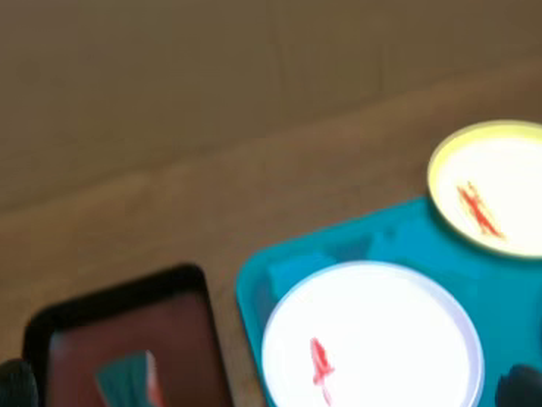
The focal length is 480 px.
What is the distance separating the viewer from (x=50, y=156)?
650 mm

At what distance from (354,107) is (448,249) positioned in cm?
29.5

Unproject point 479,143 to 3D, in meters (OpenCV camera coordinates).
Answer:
(0.248, -0.071, 0.569)

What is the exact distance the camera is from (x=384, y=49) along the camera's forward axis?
679 millimetres

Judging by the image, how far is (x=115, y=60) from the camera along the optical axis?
59.2 cm

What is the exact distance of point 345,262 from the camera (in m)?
0.51

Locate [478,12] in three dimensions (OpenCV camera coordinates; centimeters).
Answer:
(29.3, -27.0, 68.0)

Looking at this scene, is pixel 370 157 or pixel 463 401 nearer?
pixel 463 401

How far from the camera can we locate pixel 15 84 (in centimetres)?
57.8

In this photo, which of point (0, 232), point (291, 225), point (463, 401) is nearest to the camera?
point (463, 401)

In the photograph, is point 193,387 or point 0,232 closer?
point 193,387

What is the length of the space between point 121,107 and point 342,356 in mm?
425

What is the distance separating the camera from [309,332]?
1.489 feet

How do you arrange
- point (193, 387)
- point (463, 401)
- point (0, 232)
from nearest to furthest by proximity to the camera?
point (463, 401) → point (193, 387) → point (0, 232)

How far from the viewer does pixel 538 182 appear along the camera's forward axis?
20.98 inches

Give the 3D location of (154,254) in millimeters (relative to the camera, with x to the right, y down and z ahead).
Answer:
(-139, 62, 568)

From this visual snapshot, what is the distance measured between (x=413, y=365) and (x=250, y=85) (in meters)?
0.42

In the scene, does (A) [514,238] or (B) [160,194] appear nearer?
(A) [514,238]

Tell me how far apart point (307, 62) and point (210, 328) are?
0.39m

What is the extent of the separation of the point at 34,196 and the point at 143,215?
187 millimetres

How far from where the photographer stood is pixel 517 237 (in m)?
0.49

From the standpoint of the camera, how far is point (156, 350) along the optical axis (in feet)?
1.54

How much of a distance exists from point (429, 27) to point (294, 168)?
27.9cm
